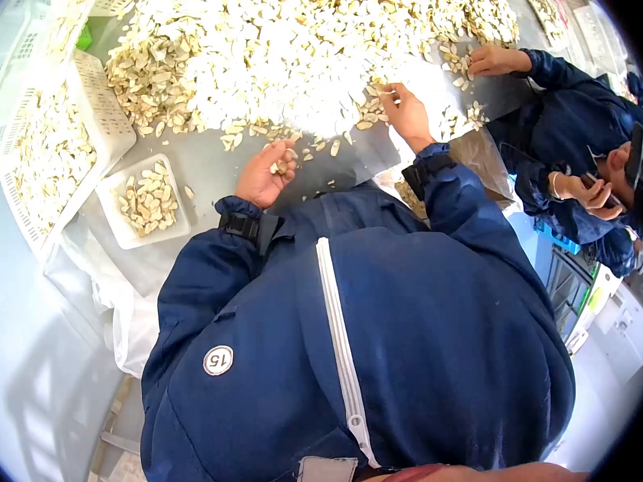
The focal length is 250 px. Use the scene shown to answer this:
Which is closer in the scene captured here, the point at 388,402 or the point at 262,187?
the point at 388,402

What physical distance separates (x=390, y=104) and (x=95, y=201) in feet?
2.459

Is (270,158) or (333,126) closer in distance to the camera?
(270,158)

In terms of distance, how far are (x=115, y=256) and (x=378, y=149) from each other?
75.4cm

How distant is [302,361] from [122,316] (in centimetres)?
65.5

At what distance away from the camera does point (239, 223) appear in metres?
0.380

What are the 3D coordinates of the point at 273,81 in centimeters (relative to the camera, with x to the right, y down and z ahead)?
(-8.7, -31.4, 40.9)

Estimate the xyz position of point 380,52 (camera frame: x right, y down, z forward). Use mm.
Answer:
(134, -386, 393)

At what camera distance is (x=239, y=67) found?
34.1cm

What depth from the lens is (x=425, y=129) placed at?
1.211ft

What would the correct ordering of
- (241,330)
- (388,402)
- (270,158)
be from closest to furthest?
(388,402) → (241,330) → (270,158)

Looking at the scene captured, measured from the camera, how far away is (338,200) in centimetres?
38.9

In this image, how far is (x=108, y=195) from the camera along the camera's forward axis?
0.456m

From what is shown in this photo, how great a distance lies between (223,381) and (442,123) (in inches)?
24.23

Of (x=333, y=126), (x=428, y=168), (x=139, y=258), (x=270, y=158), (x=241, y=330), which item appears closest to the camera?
(x=241, y=330)

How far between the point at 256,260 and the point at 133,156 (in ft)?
1.380

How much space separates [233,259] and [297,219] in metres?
0.118

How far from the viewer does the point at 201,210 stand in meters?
0.531

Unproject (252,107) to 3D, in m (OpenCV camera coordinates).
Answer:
(-0.133, -0.269, 0.432)

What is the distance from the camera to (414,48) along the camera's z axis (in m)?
0.390

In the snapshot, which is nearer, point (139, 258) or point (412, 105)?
point (412, 105)

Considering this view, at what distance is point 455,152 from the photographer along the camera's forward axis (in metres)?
0.855

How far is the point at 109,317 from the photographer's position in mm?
640
